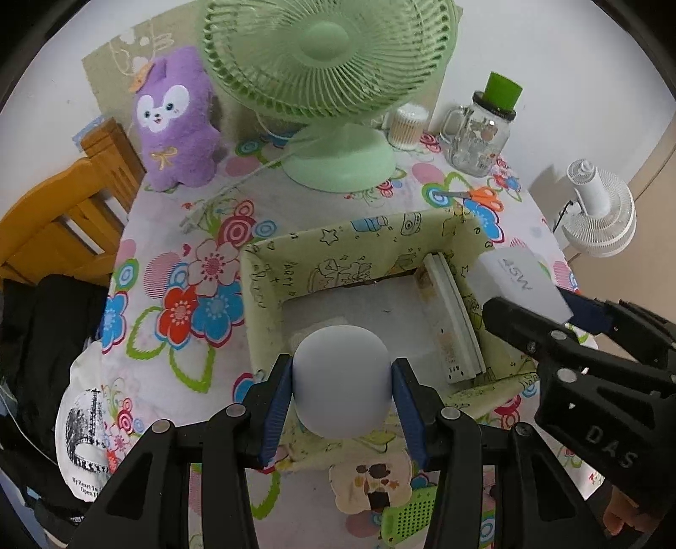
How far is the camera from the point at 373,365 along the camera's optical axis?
10.8 cm

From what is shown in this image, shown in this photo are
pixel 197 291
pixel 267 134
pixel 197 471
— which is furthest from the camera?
pixel 267 134

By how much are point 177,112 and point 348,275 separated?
31.1 cm

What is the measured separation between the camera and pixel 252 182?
0.331 metres

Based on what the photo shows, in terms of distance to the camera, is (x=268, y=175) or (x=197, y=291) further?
(x=268, y=175)

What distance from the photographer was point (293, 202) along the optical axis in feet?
1.038

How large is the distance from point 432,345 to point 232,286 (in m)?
0.218

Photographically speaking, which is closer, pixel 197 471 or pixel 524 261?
pixel 524 261

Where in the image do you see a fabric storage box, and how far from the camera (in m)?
(270, 270), 0.195 m

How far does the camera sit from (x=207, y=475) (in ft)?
0.150

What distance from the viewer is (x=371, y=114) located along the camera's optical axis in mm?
218

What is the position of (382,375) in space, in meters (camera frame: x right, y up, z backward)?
(0.018, -0.035, -0.107)

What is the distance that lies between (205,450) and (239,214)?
30.7 cm

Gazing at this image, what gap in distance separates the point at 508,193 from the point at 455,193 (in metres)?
0.125

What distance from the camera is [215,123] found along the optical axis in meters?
0.330

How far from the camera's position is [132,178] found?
0.314 metres

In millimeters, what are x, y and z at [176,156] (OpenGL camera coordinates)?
(-225, 191, -266)

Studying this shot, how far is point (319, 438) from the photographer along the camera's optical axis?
0.552 ft
